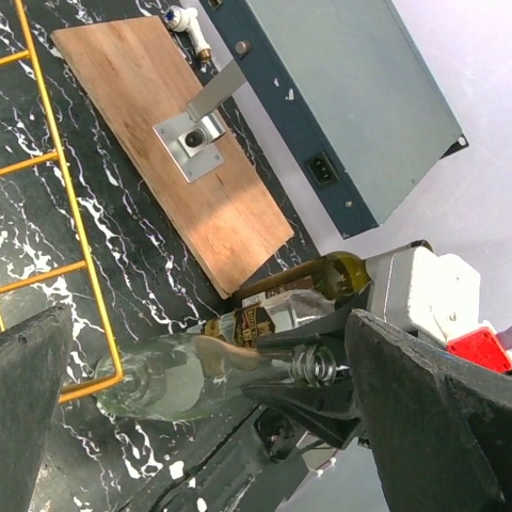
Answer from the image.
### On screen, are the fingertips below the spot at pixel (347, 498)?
No.

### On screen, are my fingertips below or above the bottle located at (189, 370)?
Above.

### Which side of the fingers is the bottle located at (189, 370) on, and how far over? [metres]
Left 0.018 metres.

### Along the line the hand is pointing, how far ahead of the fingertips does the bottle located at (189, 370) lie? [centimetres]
Approx. 9.7 centimetres.

